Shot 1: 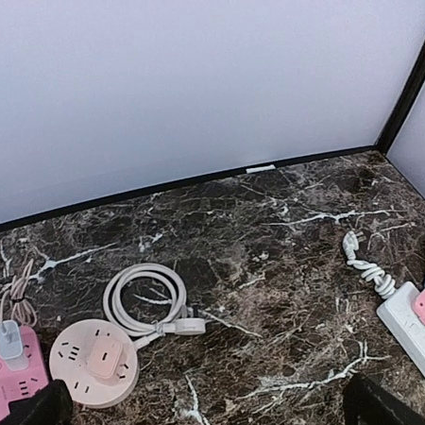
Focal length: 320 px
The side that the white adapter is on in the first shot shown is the left.
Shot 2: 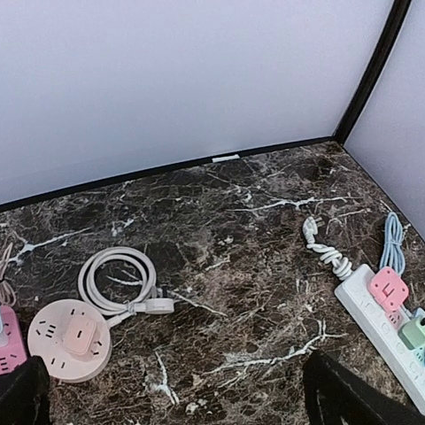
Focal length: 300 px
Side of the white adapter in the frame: left.
